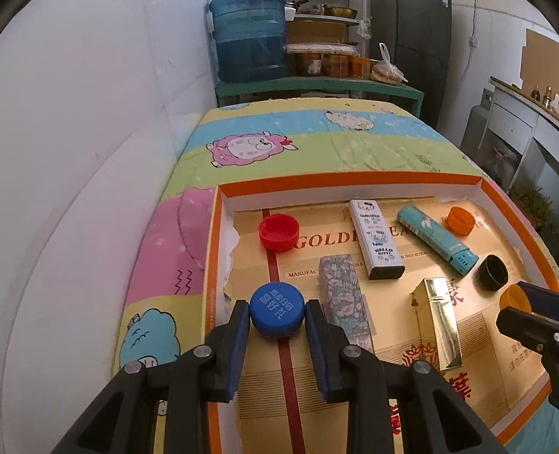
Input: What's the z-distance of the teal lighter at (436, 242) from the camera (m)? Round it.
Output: Somewhere near 0.16 meters.
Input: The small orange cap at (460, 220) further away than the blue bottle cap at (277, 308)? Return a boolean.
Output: true
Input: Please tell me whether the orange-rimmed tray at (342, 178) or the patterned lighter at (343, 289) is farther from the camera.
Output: The orange-rimmed tray.
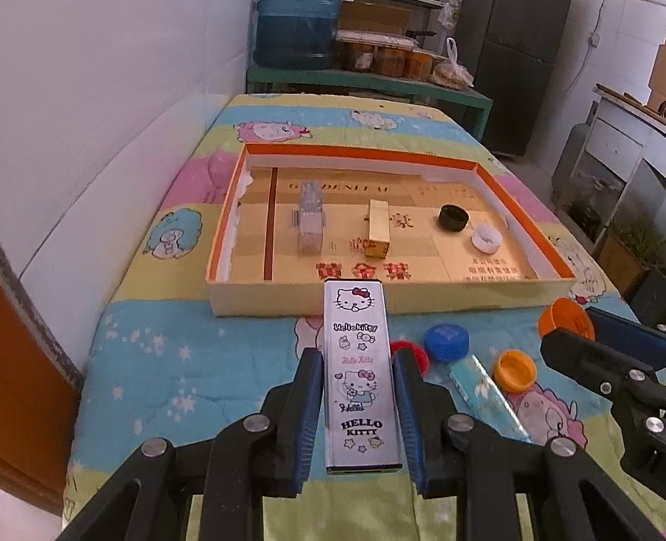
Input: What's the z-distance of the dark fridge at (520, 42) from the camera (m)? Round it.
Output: Somewhere near 1.50 meters.
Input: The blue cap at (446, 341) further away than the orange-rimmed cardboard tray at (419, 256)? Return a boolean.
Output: false
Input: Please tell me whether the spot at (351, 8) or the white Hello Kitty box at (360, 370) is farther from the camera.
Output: The spot at (351, 8).
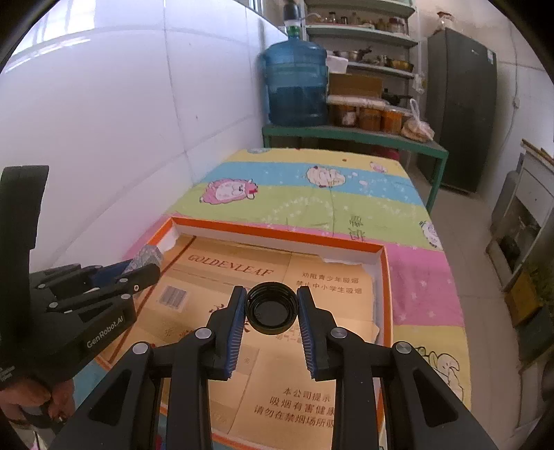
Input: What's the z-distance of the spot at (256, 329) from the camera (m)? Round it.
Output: Somewhere near 0.11 meters.
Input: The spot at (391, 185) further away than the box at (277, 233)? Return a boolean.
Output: true
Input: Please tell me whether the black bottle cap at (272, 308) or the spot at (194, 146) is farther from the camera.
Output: The spot at (194, 146).
